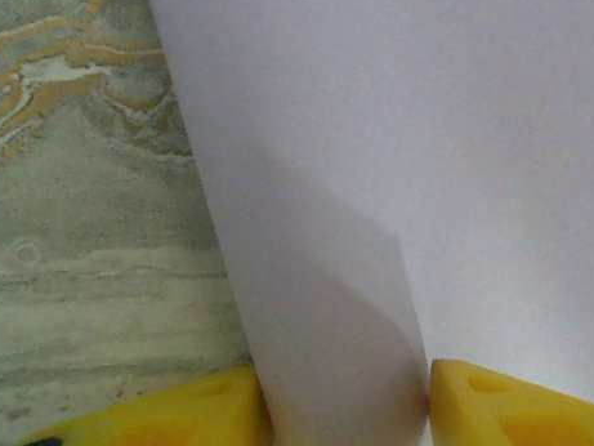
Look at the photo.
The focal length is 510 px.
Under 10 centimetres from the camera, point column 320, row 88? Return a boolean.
true
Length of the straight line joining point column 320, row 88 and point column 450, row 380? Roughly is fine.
Going straight from point column 320, row 88 to point column 450, row 380 covers 5 centimetres.
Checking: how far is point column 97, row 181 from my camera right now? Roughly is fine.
Point column 97, row 181 has a depth from the camera of 8 centimetres.
